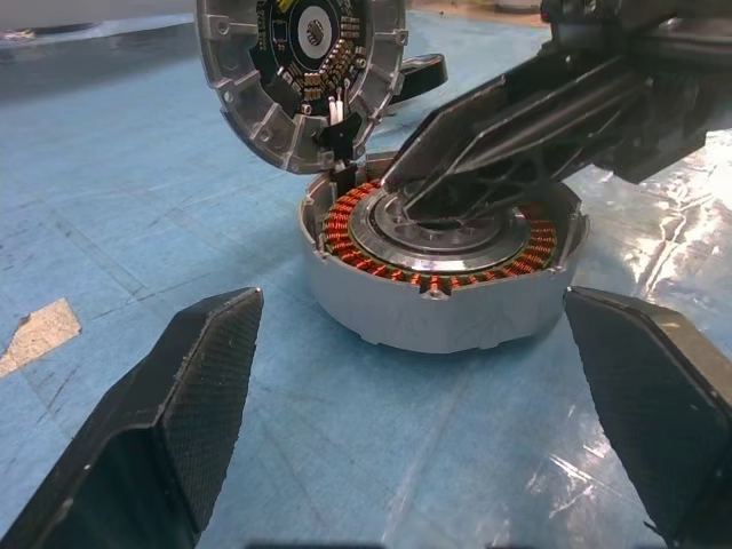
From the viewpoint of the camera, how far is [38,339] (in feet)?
0.486

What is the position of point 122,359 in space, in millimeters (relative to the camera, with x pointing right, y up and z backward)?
(-76, -26, -140)

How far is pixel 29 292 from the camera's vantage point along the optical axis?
167mm

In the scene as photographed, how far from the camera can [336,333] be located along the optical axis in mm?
148

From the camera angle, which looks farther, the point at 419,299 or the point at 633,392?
the point at 419,299

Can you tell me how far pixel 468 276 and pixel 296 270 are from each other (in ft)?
0.237

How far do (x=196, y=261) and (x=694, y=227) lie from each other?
21.4 cm

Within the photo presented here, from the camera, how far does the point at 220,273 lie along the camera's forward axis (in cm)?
17.4

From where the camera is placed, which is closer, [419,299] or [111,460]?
[111,460]

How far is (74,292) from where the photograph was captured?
0.547 ft

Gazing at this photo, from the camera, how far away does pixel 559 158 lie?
123 mm

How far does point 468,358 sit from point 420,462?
3.8cm

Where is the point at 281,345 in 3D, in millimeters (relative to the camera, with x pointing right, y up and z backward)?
(-27, -22, -143)

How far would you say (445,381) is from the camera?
0.132 meters

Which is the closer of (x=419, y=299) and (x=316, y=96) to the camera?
(x=419, y=299)

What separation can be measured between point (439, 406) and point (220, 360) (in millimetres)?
68

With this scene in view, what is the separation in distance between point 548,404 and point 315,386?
0.216ft

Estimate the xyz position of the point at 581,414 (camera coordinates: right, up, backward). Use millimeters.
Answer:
(59, -38, -123)

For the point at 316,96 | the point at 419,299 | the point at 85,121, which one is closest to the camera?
the point at 419,299

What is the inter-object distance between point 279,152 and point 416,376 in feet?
0.272

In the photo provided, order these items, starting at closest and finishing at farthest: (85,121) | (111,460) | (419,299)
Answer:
(111,460)
(419,299)
(85,121)

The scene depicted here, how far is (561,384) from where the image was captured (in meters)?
0.130

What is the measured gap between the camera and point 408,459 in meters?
0.113
